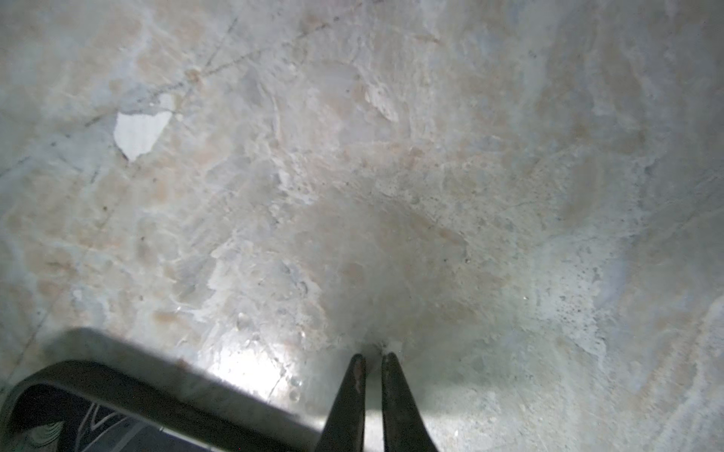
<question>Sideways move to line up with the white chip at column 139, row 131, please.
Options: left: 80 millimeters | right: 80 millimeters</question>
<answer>left: 80 millimeters</answer>
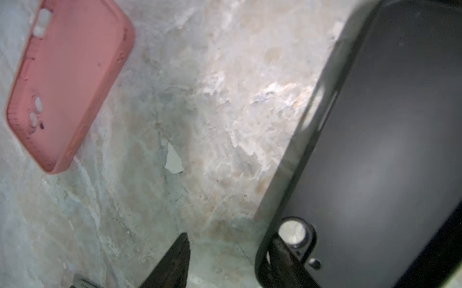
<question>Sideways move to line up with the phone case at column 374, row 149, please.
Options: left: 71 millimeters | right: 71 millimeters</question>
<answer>right: 71 millimeters</answer>
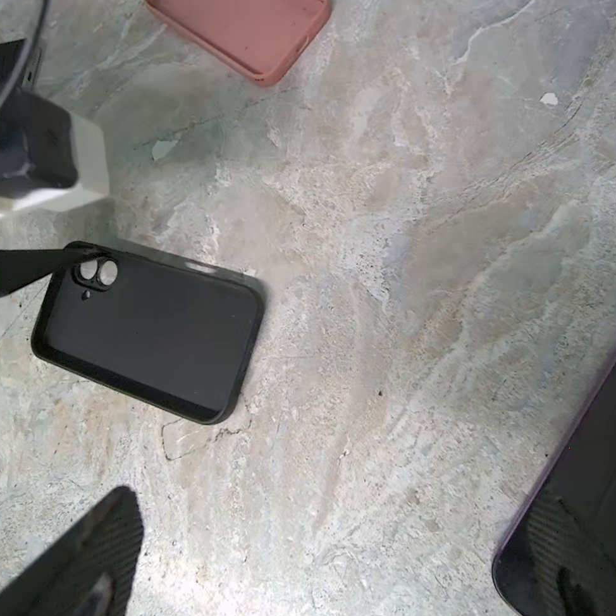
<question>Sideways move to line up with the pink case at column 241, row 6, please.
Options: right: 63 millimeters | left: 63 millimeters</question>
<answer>left: 63 millimeters</answer>
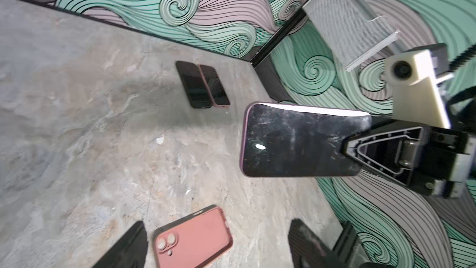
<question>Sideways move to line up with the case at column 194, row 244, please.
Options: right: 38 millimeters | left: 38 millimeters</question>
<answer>left: 38 millimeters</answer>
